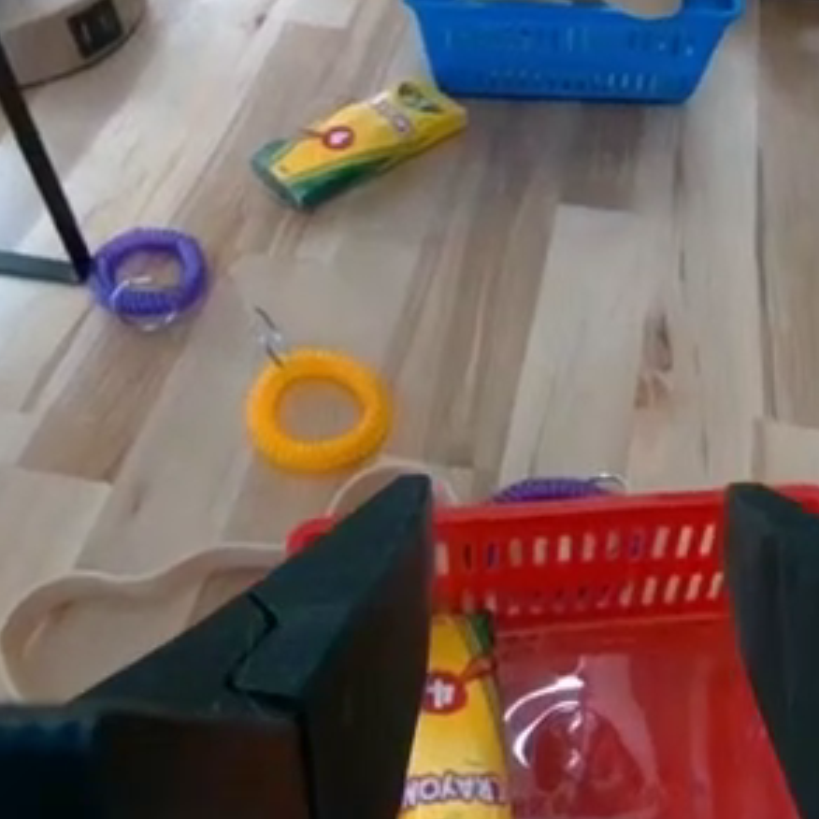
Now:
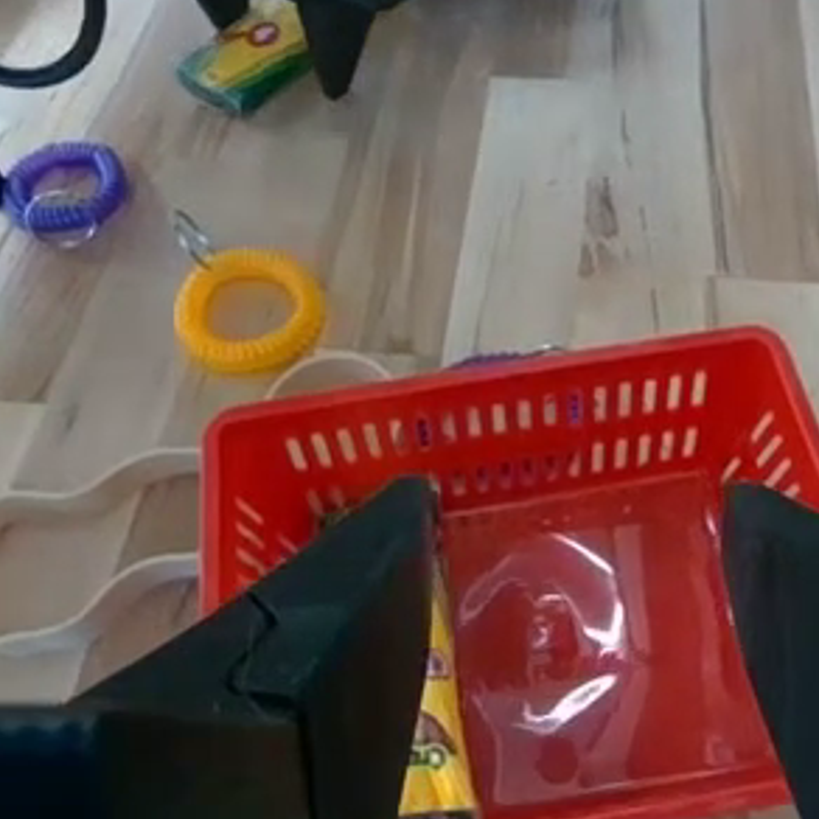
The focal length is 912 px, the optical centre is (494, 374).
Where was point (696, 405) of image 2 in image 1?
hidden
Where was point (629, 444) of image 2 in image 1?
[681, 581]
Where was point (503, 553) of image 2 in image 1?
[553, 676]
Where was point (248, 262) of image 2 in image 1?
[319, 362]
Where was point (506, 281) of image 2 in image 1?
[564, 406]
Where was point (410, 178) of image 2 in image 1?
[477, 295]
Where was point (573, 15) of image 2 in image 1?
[638, 152]
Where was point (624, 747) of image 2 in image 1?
out of view
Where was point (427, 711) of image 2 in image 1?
out of view
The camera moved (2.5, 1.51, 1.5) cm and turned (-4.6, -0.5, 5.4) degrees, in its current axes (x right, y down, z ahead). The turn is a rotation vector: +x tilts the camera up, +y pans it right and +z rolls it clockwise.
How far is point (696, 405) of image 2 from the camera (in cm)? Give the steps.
Match in image 1: hidden, so can't triangulate
Estimated depth ≈ 25.6 cm
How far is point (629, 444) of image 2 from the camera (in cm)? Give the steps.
Match in image 1: (681, 581)
Lens distortion: small
Without the rotation = (681, 581) rotated by (4.6, 0.5, -5.4) degrees = (702, 487)
Disparity in x = 702 − 629 = 73 px
Pixels from centre = 702 − 494 = 208 px
Depth = (focal length × move right − pixels from centre × move ahead) / disparity = (912 × 2.5 − 208 × 1.5) / 73 = (2280 − 312) / 73 = 1968 / 73 = 27.0 cm
